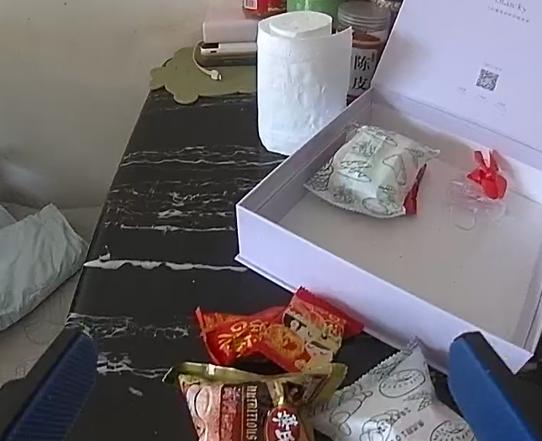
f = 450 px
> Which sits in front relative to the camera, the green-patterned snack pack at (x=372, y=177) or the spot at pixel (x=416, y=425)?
The closer one is the spot at pixel (x=416, y=425).
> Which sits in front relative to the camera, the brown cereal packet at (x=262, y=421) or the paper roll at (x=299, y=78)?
The closer one is the brown cereal packet.
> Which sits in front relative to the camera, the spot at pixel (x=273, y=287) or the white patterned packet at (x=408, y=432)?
The closer one is the white patterned packet at (x=408, y=432).
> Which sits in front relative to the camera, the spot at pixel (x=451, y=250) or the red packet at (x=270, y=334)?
The closer one is the red packet at (x=270, y=334).
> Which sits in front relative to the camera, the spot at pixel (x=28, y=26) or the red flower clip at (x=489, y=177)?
The closer one is the red flower clip at (x=489, y=177).
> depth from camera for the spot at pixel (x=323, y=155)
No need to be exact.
It's 16 inches away.
